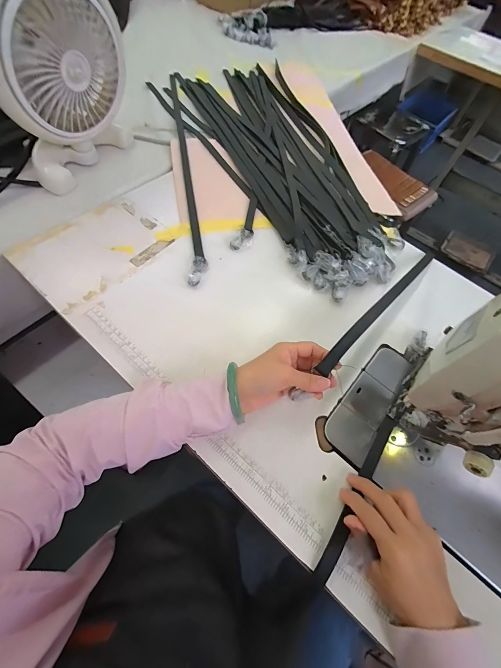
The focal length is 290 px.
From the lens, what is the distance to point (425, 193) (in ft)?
3.595

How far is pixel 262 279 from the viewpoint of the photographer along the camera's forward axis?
48.0cm

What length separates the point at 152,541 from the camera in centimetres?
46.7

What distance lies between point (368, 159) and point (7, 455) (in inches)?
53.64

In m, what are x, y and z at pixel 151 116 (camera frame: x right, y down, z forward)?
(-0.236, -0.514, 0.695)

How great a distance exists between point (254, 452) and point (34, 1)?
63.0 cm

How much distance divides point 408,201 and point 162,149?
900 mm

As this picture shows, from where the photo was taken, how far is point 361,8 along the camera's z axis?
1.271 metres

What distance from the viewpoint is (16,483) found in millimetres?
252

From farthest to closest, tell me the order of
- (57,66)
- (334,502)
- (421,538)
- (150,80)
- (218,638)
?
1. (150,80)
2. (57,66)
3. (218,638)
4. (334,502)
5. (421,538)

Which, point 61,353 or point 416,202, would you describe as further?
point 416,202

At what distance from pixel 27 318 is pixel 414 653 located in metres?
0.694

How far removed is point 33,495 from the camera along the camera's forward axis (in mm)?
252

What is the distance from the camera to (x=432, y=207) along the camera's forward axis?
1.968 meters

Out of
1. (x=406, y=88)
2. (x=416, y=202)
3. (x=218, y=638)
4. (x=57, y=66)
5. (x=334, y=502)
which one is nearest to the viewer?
(x=334, y=502)

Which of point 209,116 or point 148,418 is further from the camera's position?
point 209,116

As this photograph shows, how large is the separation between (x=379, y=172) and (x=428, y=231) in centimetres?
116.9

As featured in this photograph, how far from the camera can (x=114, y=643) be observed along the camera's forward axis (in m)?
0.324

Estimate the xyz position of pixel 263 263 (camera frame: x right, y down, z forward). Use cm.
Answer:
(2.2, -11.8, 49.2)

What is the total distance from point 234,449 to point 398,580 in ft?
0.632

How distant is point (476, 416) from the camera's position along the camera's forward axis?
0.238 meters

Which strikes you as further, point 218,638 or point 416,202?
point 416,202

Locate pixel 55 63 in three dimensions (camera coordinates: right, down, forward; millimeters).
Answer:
(-291, -404, 438)
